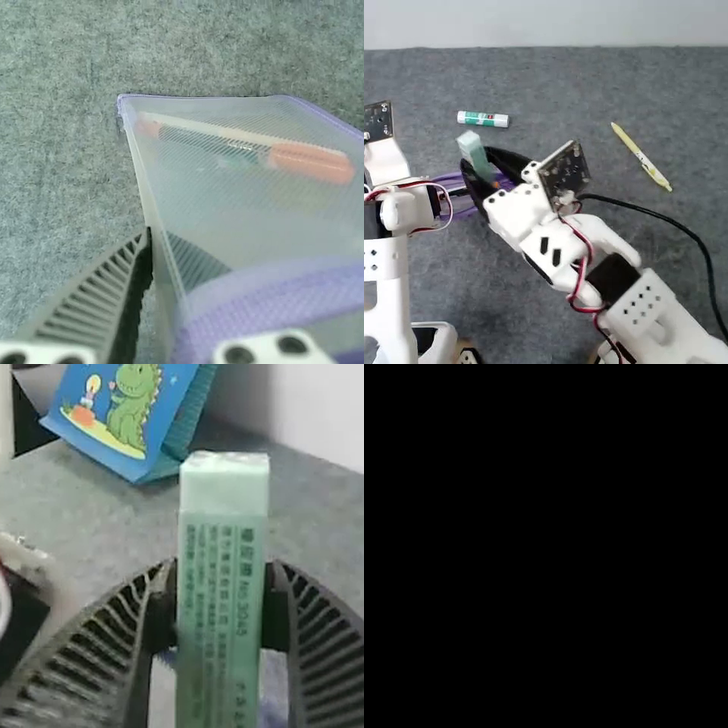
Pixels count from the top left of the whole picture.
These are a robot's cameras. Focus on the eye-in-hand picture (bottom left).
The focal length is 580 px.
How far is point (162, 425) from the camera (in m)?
0.55
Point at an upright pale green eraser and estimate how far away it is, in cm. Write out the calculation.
Location: (218, 593)
Opposite edges: (176, 609), (262, 612)
Apparent span = √((262 - 176)² + (612 - 609)²) = 86 px
Real span ≈ 1.7 cm
Distance from the camera = focal length · real span / apparent span = 580 · 1.7 / 86 = 11.5 cm
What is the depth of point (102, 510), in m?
0.54
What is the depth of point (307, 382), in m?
0.57
